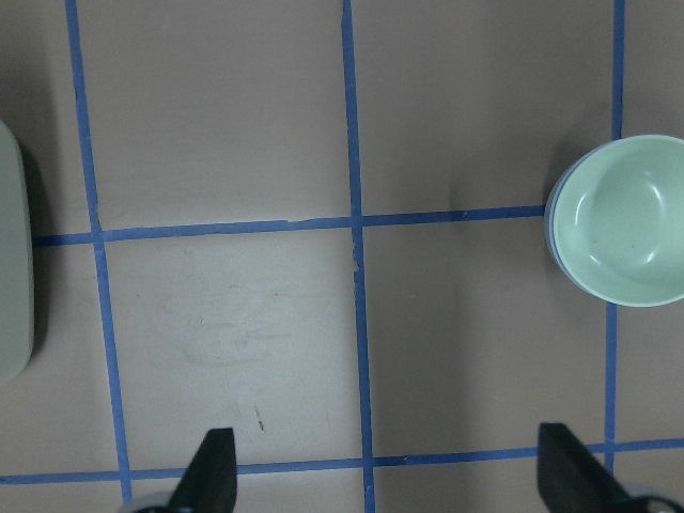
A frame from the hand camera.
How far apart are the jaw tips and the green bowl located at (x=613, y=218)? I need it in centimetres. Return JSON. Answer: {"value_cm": 38.3}
